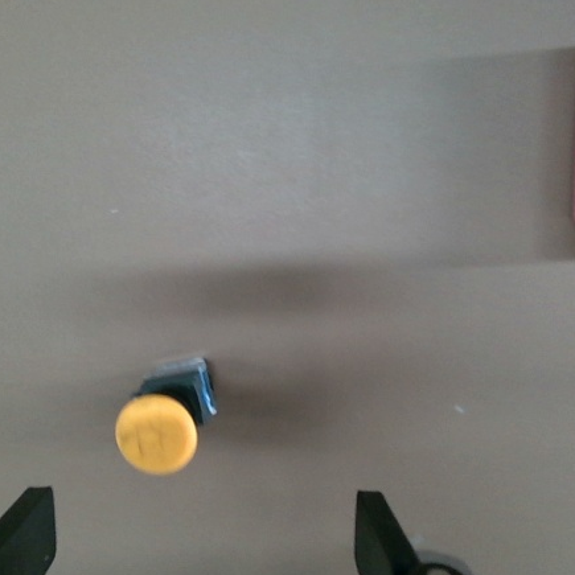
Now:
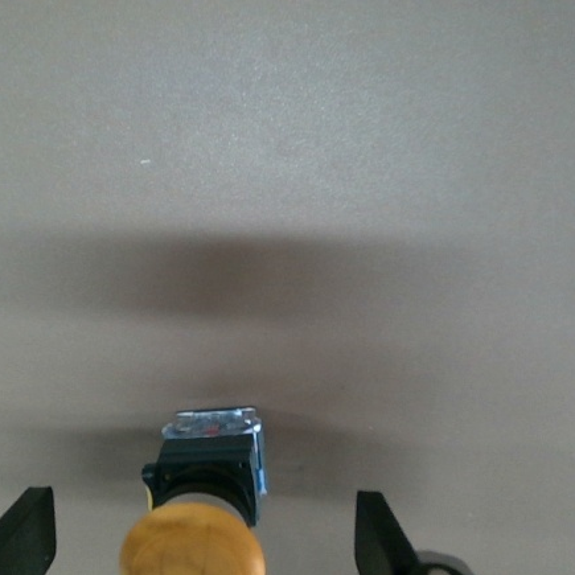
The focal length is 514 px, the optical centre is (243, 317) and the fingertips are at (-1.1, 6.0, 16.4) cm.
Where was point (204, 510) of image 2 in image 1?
[161, 401]
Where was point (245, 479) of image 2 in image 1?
[192, 394]
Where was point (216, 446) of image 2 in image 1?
[174, 377]
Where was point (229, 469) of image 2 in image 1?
[182, 389]
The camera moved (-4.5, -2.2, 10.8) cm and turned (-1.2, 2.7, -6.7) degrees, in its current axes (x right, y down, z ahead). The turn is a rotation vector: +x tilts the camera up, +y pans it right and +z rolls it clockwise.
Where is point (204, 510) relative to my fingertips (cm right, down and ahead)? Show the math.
In image 1: (161, 401)
Lens distortion: small
Corrected for the turn = (161, 401) rotated by (1.2, -2.7, 6.7) degrees = (128, 379)
Disparity in y = 379 − 510 = -131 px
Pixels from centre = 379 − 317 = 62 px
Depth = (focal length × move down − pixels from centre × move ahead) / disparity = (514 × (-2.2) − 62 × 10.8) / (-131) = (-1130.8 − 669.6) / (-131) = -1800.4 / (-131) = 13.7 cm
Right of the camera = (x − centre x) × depth / focal length = (204 − 243) × 13.7 / 514 = -1.0 cm
Down from the camera = (y − centre y) × depth / focal length = (510 − 317) × 13.7 / 514 = 5.1 cm
Offset = (right, down, depth) − fingertips = (-1.0, 5.1, 13.7) − (-1.1, 6.0, 16.4) = (0.1, -0.9, -2.7) cm
Between the fingers? maybe
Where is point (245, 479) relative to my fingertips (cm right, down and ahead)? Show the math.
In image 1: (192, 394)
Lens distortion: small
Corrected for the turn = (192, 394) rotated by (1.2, -2.7, 6.7) degrees = (160, 376)
Disparity in y = 376 − 479 = -103 px
Pixels from centre = 376 − 317 = 59 px
Depth = (focal length × move down − pixels from centre × move ahead) / disparity = (514 × (-2.2) − 59 × 10.8) / (-103) = (-1130.8 − 637.2) / (-103) = -1768 / (-103) = 17.2 cm
Right of the camera = (x − centre x) × depth / focal length = (245 − 243) × 17.2 / 514 = 0.1 cm
Down from the camera = (y − centre y) × depth / focal length = (479 − 317) × 17.2 / 514 = 5.4 cm
Offset = (right, down, depth) − fingertips = (0.1, 5.4, 17.2) − (-1.1, 6.0, 16.4) = (1.2, -0.6, 0.8) cm
Between the fingers? maybe
